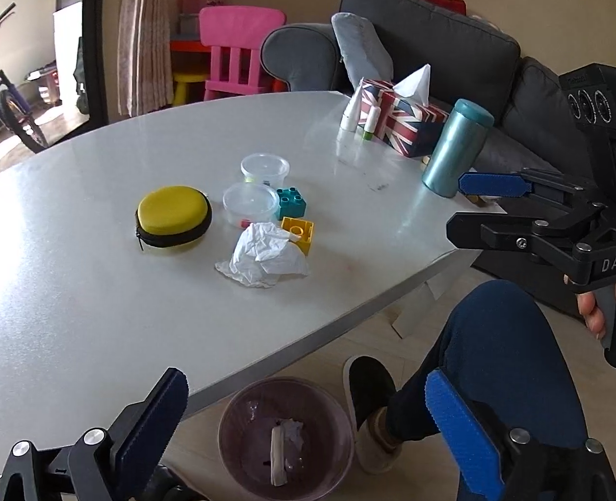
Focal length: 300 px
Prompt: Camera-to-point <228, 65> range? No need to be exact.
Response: approximately 111 cm

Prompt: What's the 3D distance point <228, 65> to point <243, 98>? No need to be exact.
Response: approximately 73 cm

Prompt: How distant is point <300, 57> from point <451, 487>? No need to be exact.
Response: approximately 121 cm

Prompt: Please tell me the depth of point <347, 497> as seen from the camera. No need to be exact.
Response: approximately 48 cm

